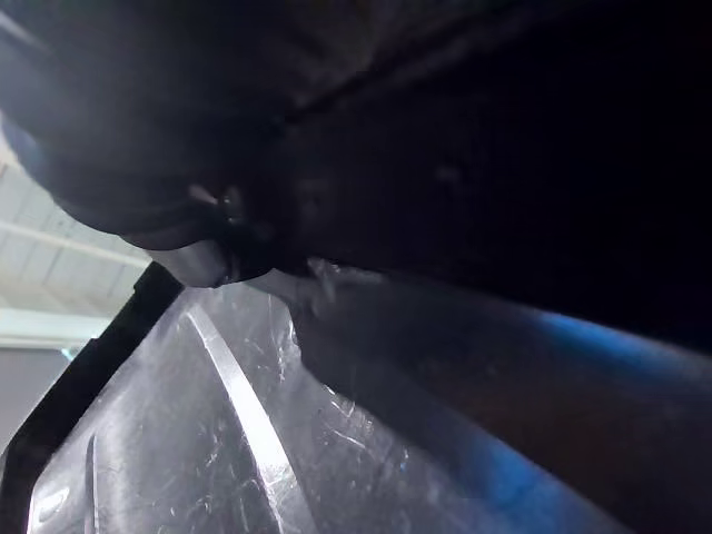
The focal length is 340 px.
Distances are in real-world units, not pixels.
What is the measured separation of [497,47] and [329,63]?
0.139ft

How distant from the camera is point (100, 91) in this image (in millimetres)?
80

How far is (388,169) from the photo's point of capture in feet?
0.31

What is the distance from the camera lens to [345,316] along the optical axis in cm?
12.6

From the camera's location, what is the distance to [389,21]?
8.5 cm

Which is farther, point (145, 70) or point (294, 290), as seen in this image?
point (294, 290)

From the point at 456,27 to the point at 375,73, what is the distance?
0.87 inches

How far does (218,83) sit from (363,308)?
85 millimetres

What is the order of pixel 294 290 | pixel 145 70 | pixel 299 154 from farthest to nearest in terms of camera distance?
1. pixel 294 290
2. pixel 299 154
3. pixel 145 70

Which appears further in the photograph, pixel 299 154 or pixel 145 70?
pixel 299 154

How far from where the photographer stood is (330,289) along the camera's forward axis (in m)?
0.12

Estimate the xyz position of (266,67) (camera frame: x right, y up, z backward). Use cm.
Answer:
(-1.8, 4.7, -7.6)

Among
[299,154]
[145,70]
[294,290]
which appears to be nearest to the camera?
[145,70]

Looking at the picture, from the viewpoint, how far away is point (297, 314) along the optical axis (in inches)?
4.94

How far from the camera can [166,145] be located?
8.2 cm

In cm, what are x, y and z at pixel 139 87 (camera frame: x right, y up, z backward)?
(-4.6, 4.3, -7.6)

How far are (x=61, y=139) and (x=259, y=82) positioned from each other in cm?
6.1

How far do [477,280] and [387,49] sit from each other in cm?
6.4

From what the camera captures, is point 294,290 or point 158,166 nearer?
point 158,166

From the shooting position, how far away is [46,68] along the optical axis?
0.08 m

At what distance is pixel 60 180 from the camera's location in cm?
9.9

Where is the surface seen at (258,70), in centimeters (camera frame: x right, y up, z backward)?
(-1.9, 4.6, -7.5)

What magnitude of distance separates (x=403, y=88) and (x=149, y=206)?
80mm
